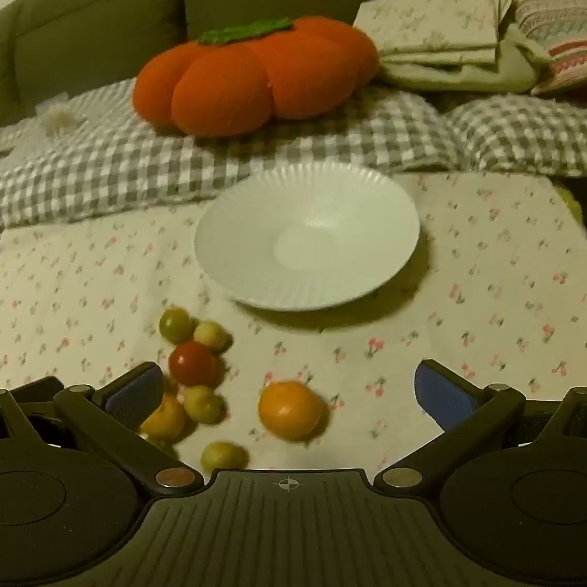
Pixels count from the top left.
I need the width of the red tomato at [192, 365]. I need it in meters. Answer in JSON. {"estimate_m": 0.040}
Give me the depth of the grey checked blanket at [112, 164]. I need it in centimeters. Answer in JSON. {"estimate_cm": 48.6}
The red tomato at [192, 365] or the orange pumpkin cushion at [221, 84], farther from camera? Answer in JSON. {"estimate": "orange pumpkin cushion"}
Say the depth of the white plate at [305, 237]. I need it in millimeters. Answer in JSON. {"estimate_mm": 397}
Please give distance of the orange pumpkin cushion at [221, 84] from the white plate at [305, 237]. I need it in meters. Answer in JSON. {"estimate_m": 0.207}
